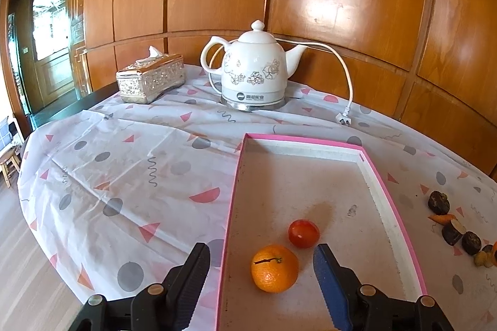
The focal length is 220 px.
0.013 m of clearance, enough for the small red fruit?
no
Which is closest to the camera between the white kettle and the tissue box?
the white kettle
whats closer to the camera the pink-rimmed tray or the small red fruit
the small red fruit
